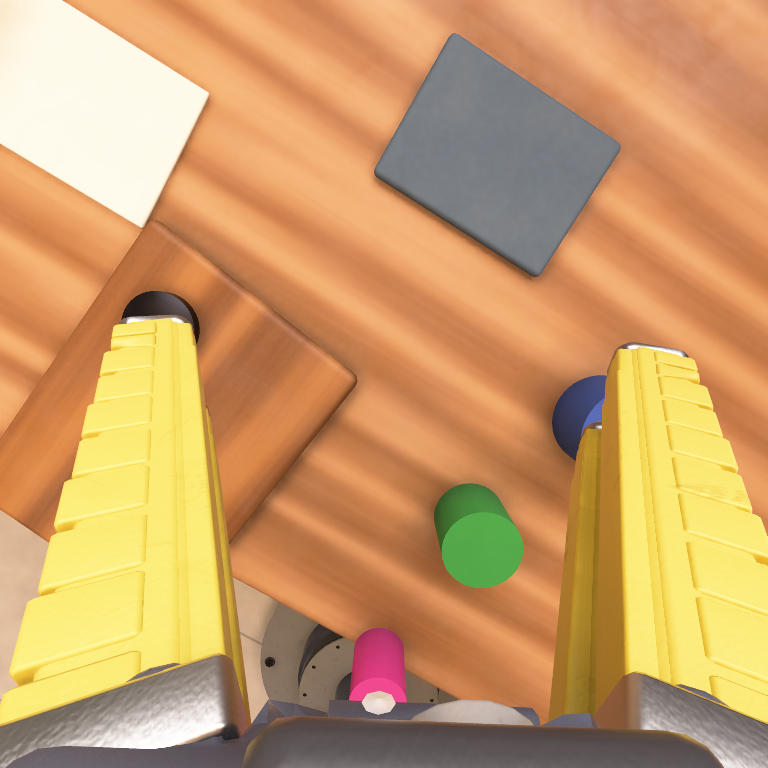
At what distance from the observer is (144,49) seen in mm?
268

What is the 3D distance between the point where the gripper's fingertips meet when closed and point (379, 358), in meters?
0.151

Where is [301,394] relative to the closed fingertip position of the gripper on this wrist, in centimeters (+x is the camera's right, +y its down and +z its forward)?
(-5.7, 0.5, 14.2)

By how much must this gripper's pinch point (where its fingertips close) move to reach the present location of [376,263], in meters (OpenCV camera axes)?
(-0.010, -0.077, 0.140)

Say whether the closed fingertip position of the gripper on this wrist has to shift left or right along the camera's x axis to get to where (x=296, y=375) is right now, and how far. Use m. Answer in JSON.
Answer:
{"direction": "left", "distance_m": 0.060}

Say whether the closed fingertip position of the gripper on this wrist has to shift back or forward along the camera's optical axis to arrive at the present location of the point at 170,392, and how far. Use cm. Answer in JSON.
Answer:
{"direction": "back", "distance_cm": 4.7}

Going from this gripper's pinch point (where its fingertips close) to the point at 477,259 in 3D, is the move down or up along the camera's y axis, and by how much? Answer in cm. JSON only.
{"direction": "up", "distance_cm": 7.9}

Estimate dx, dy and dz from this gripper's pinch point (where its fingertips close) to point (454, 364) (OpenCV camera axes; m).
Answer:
(0.040, -0.014, 0.150)

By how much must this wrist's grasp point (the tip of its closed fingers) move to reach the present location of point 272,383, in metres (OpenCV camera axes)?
(-0.075, -0.001, 0.141)

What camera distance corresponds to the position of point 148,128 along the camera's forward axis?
0.894 ft

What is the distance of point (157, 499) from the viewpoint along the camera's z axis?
0.247 ft

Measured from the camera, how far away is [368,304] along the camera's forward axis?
29.1 cm

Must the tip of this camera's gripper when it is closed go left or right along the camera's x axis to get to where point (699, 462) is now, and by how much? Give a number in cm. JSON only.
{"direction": "right", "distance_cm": 5.7}

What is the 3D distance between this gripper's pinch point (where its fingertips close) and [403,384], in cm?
15.3

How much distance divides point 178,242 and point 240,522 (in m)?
0.181

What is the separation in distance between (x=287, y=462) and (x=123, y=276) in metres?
0.151

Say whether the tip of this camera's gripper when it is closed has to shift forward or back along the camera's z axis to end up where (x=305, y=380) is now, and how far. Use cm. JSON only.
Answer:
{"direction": "forward", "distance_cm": 14.0}

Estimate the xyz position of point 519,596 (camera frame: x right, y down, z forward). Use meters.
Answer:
(0.096, 0.150, 0.323)

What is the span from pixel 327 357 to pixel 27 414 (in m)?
0.195

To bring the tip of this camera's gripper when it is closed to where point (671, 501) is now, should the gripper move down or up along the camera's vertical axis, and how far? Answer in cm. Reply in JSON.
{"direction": "down", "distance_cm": 2.0}
